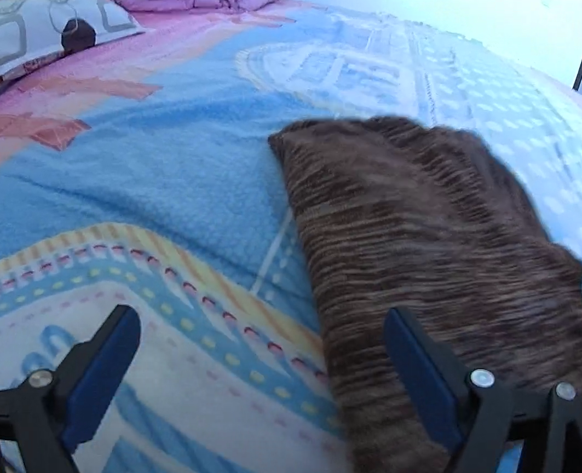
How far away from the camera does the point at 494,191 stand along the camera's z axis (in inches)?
8.86

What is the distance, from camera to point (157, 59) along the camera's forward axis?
421mm

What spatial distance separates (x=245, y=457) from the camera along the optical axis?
12.1 centimetres

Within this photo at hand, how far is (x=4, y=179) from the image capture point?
20.0cm

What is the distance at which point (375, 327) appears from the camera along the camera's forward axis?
0.139 m

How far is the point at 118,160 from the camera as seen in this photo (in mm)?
235

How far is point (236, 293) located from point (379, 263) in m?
0.075

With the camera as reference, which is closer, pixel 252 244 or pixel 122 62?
pixel 252 244

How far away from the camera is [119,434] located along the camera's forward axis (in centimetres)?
11.3

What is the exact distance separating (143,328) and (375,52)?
0.633 m

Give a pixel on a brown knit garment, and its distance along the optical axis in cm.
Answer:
(432, 261), 16.8 cm

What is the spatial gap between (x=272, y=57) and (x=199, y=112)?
243mm

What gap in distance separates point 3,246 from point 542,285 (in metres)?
0.353

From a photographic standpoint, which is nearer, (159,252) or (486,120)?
(159,252)

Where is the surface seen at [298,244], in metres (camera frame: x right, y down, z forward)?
(0.004, 0.005, 0.204)

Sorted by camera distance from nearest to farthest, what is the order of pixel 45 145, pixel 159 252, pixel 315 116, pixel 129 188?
pixel 159 252, pixel 129 188, pixel 45 145, pixel 315 116

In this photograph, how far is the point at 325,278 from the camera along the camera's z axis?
0.525 feet

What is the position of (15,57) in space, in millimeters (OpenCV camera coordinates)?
(-406, -266, 317)

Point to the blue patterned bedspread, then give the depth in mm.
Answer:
(137, 195), 207 mm
